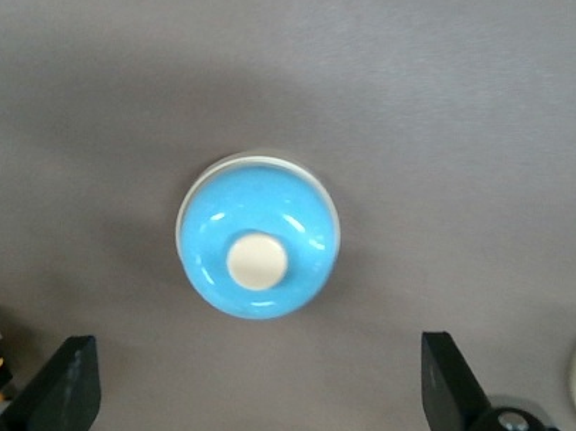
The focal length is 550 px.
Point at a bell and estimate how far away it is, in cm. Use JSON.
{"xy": [258, 234], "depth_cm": 18.8}
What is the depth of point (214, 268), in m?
0.193
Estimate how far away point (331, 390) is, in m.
0.235
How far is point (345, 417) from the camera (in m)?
0.236
